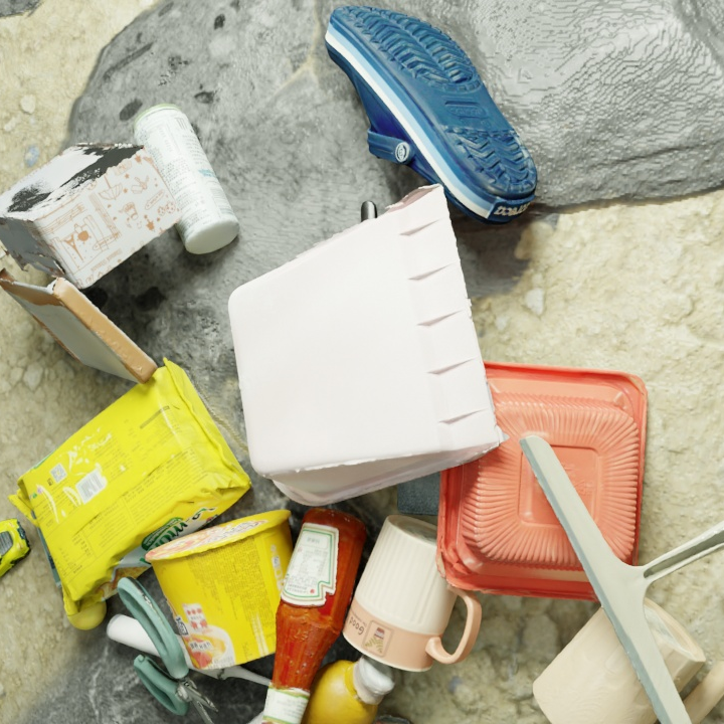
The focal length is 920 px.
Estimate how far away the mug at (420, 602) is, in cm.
77.4
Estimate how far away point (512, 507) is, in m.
0.673
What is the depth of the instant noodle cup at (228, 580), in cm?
83.6
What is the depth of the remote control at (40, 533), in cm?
99.5
